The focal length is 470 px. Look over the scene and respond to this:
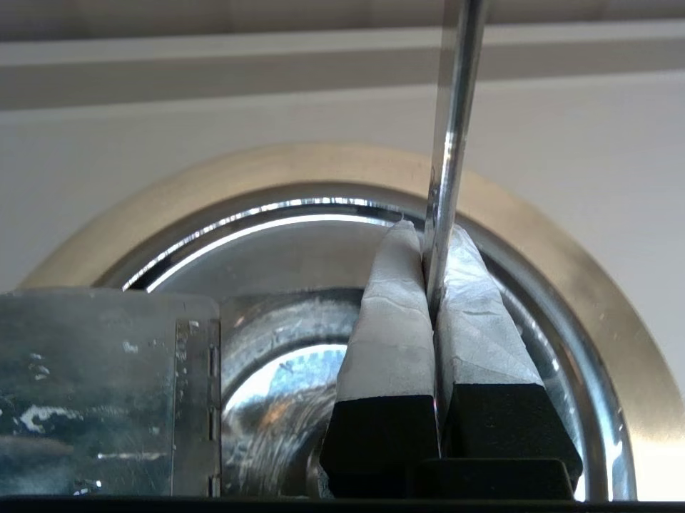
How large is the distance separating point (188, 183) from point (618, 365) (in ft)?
0.738

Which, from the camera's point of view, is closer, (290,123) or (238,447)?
(238,447)

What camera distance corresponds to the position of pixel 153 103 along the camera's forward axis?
272 mm

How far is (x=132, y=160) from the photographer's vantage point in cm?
25.5

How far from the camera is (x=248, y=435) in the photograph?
187mm

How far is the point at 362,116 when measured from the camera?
274mm

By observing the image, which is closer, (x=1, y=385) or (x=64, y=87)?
(x=1, y=385)

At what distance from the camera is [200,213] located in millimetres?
232

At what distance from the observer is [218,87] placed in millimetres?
268

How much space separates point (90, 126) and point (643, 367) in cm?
30.8

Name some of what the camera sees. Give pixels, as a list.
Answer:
- ladle handle [452,129]

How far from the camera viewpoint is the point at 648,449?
0.185 m

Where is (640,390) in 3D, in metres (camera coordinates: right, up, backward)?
(0.135, -0.061, -0.196)

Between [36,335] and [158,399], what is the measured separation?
0.047 metres

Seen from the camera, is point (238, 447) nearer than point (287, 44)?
Yes

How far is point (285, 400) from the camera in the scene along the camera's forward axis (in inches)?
7.67

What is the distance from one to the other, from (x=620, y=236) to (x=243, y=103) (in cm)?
22.6

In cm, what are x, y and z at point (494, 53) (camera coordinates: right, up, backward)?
(9.1, 12.2, -27.0)
